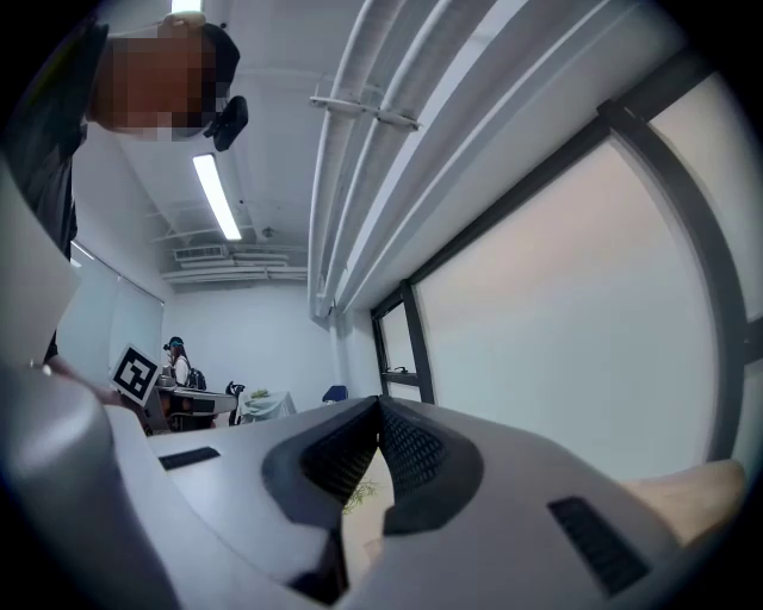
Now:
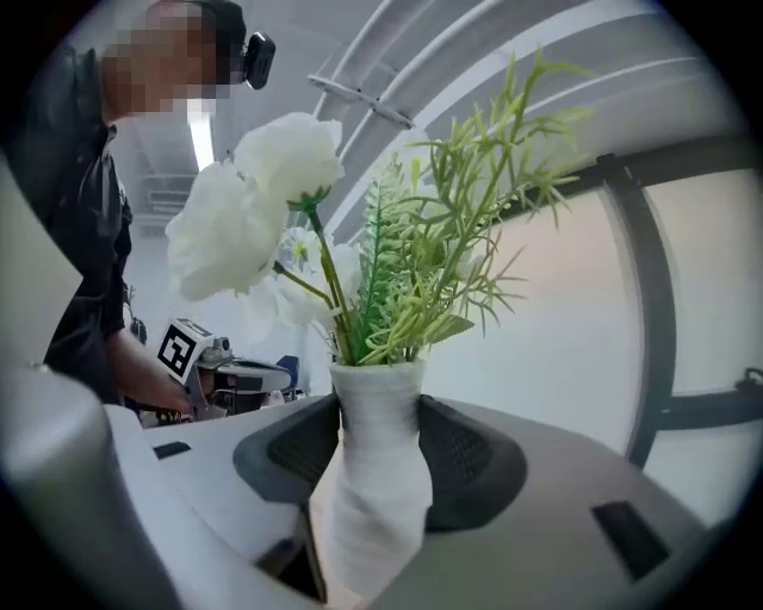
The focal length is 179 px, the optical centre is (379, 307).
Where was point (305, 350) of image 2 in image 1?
[351, 378]
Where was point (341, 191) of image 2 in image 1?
[362, 209]
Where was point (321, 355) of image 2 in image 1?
[368, 380]
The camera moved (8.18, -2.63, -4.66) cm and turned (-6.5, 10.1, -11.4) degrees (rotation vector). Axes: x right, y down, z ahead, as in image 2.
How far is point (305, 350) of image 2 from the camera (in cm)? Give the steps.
In image 1: (351, 378)
Lens distortion: small
Corrected for the turn = (351, 378) rotated by (6.5, -10.1, 11.4) degrees = (307, 348)
Shift in x = 307 − 305 = 2 px, too small to triangulate
Estimated depth ≈ 248.9 cm
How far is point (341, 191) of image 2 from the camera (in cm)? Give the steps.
In image 1: (362, 209)
Lens distortion: too large to triangulate
Estimated depth ≈ 89.7 cm
